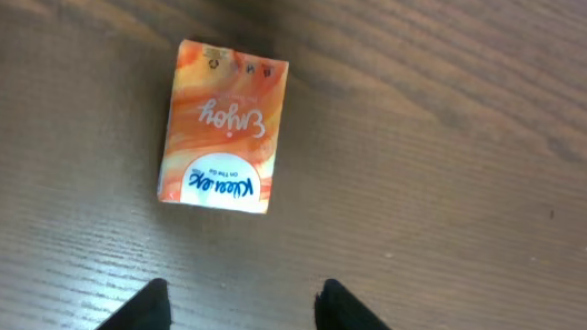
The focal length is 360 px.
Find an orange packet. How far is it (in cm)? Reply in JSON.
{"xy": [229, 82], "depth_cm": 16.7}
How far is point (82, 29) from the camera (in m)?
0.183
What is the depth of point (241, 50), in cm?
19.7
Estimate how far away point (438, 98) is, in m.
0.217
